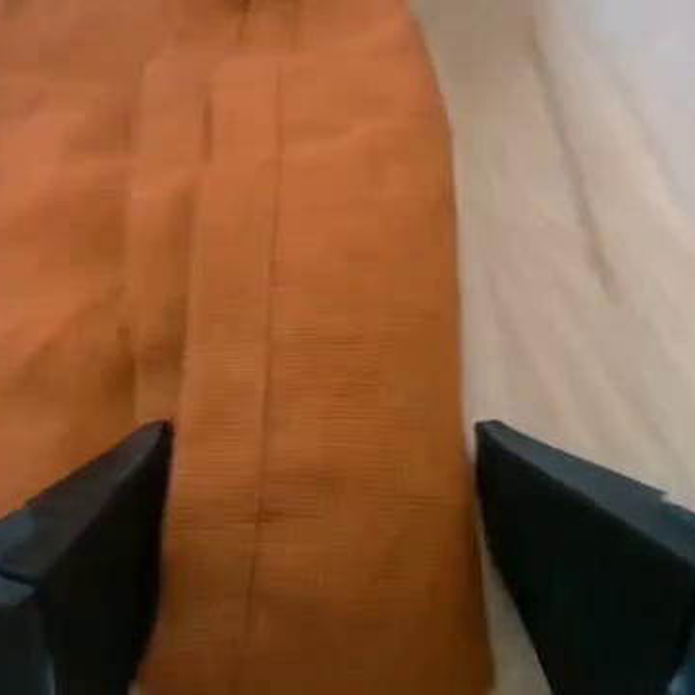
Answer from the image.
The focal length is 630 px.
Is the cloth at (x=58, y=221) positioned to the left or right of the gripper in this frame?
left

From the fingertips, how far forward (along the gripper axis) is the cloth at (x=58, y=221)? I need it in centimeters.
around 4.8 cm

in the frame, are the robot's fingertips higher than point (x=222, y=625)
yes

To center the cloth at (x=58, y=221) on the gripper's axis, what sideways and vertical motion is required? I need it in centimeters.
left by 5.6 cm / up by 3.5 cm

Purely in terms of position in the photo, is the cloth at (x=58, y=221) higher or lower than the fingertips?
higher

